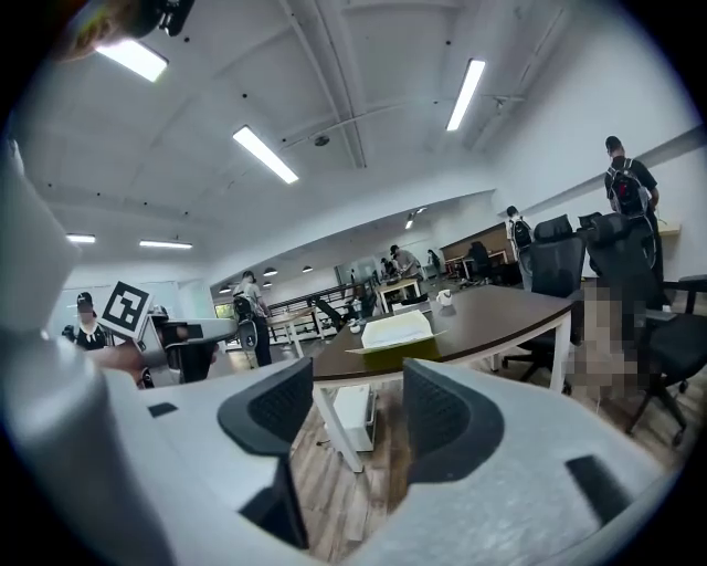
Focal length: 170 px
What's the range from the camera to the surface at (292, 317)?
2.67 m
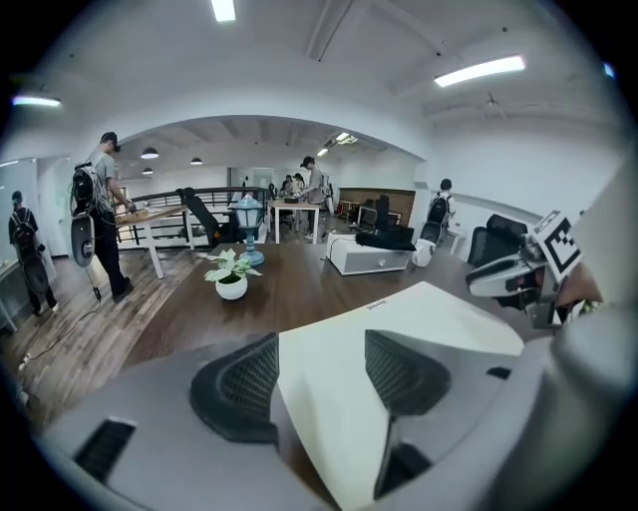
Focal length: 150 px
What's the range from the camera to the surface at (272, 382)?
0.08 m
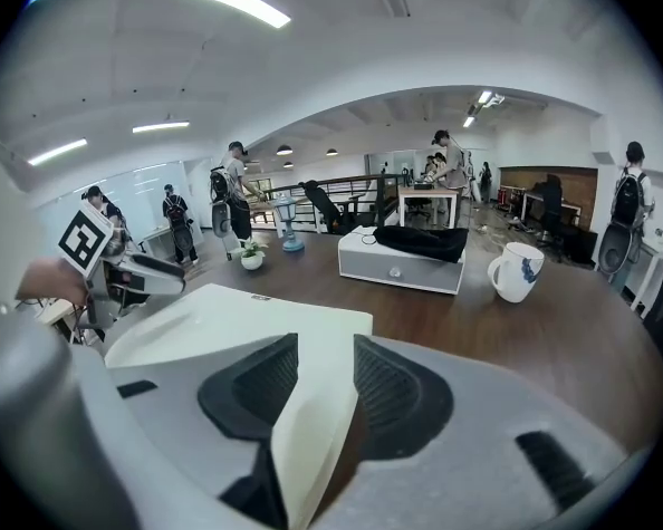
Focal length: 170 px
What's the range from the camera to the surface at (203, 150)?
3.18 m
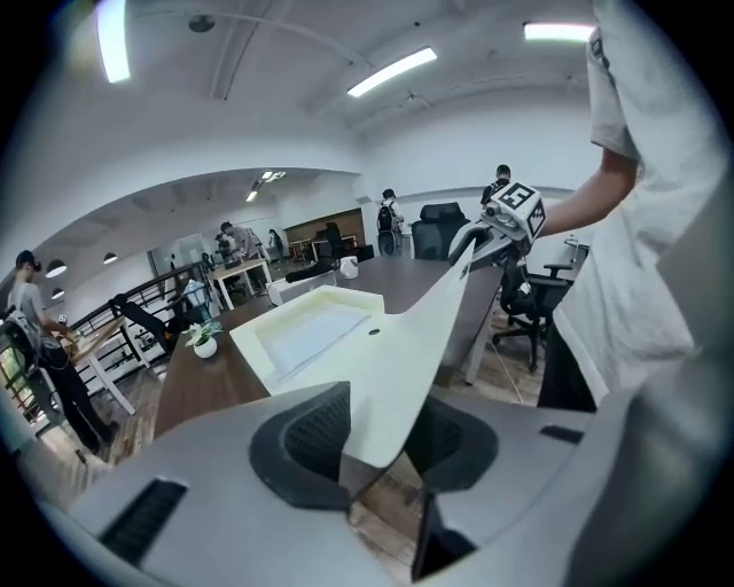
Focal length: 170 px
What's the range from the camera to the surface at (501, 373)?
1.02 m
